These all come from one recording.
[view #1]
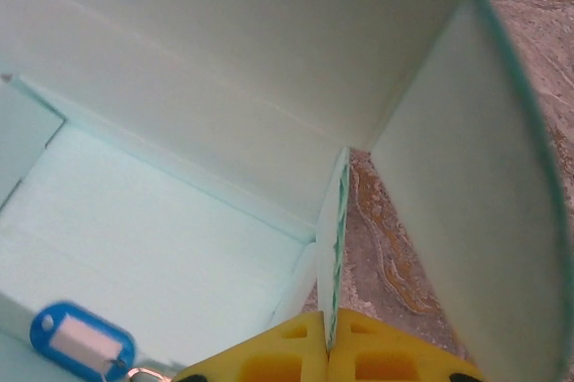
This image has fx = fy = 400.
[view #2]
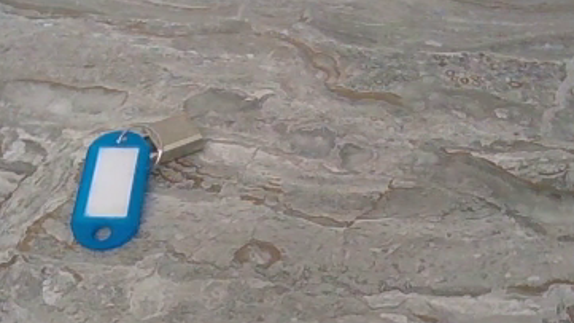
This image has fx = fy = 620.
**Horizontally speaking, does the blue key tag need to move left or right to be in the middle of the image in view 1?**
right

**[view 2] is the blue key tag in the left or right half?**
left

